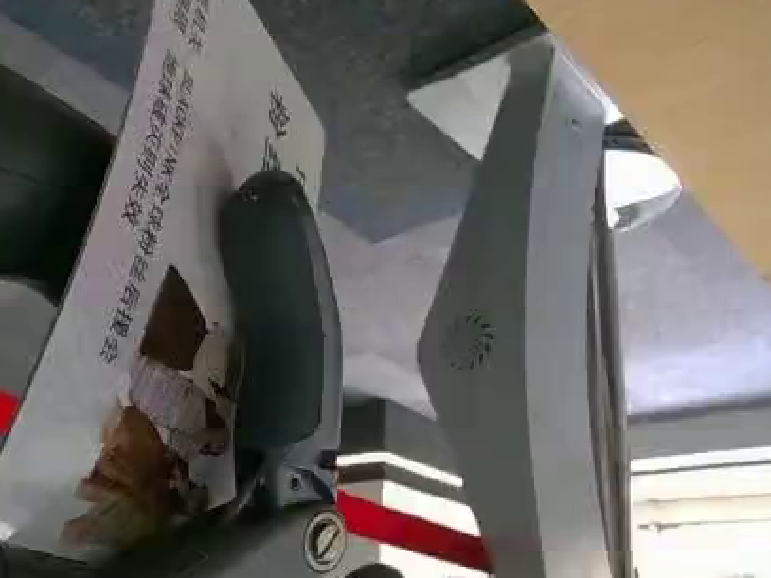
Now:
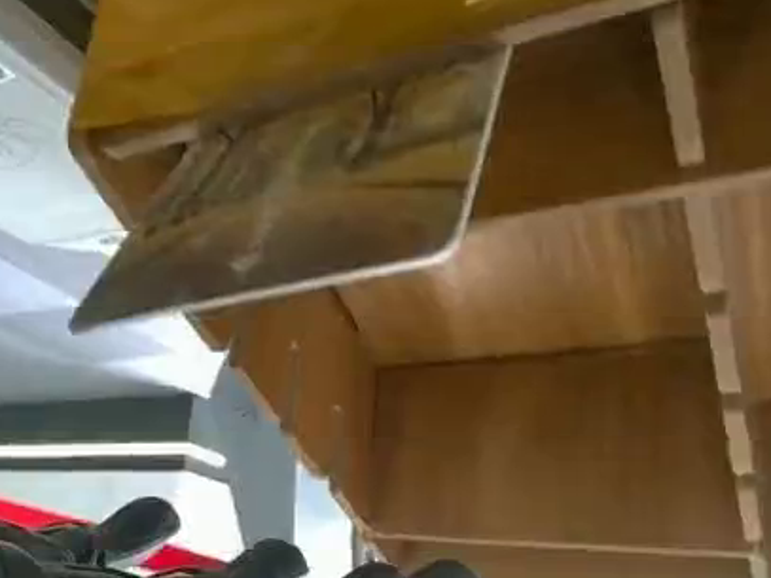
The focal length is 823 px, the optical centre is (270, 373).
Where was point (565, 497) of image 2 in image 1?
out of view
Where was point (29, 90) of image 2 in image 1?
out of view
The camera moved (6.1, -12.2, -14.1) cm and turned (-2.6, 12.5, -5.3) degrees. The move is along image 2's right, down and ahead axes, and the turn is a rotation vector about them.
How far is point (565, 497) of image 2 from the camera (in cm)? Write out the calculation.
Match in image 1: out of view, so can't triangulate
Depth by eye ≈ 20.4 cm
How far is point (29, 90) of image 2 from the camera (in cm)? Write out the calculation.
Match in image 1: out of view, so can't triangulate
Depth by eye ≈ 20.1 cm
